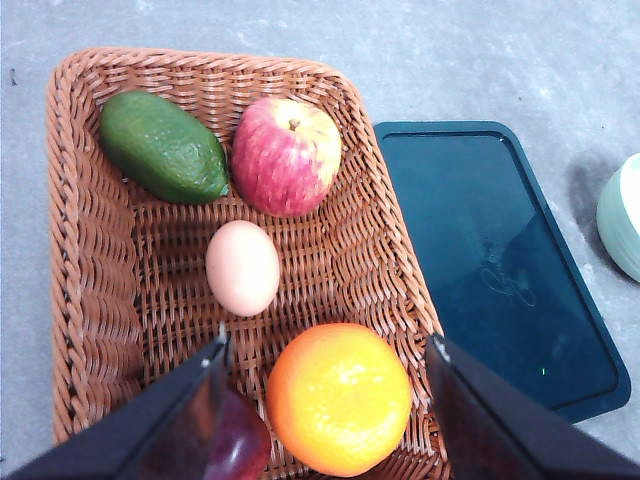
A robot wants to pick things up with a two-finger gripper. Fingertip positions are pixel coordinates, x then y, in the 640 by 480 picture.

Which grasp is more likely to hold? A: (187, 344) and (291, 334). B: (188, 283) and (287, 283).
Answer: B

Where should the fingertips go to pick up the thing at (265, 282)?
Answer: [[186, 273], [289, 280]]

